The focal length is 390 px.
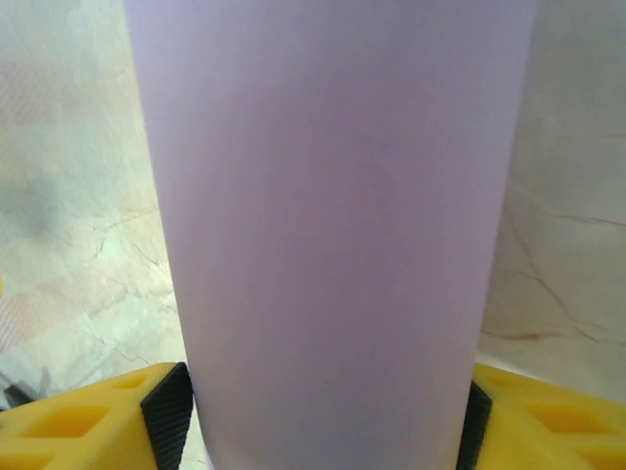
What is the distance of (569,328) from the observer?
0.087 meters

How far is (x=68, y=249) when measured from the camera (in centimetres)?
22.6

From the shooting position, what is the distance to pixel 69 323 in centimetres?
26.9

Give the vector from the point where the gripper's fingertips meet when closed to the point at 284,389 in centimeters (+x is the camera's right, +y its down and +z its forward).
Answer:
(-0.6, -0.8, -2.5)

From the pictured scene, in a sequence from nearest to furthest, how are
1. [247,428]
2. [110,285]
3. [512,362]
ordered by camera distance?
[247,428] < [512,362] < [110,285]

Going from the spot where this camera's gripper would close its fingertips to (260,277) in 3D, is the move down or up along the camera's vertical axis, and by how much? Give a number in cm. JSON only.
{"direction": "up", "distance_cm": 2.9}

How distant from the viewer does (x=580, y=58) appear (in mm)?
69

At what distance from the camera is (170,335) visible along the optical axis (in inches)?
7.56

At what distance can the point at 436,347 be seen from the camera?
6.4 centimetres

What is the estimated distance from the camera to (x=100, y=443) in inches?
2.30

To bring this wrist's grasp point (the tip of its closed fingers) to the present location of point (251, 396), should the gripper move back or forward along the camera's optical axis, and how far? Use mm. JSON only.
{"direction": "back", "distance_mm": 22}

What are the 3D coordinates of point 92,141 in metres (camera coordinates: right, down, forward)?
(-0.097, -0.042, 0.171)

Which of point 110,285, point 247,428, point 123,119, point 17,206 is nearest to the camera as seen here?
point 247,428

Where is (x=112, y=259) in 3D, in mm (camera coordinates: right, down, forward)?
(-101, 12, 198)

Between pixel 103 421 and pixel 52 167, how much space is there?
0.183 meters

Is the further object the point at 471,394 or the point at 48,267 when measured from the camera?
the point at 48,267

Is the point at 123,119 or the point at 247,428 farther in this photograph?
the point at 123,119

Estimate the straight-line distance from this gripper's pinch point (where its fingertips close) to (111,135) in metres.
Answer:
0.133

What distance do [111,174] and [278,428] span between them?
144 mm

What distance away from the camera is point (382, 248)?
5.6 cm

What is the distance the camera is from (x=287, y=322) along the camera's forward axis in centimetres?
6.3

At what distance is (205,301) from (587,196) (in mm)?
77

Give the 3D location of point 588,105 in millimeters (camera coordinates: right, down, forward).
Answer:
(52, -24, 71)

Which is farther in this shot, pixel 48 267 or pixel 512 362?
pixel 48 267

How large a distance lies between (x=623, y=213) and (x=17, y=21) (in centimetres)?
23.3

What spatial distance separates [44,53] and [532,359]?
216 mm
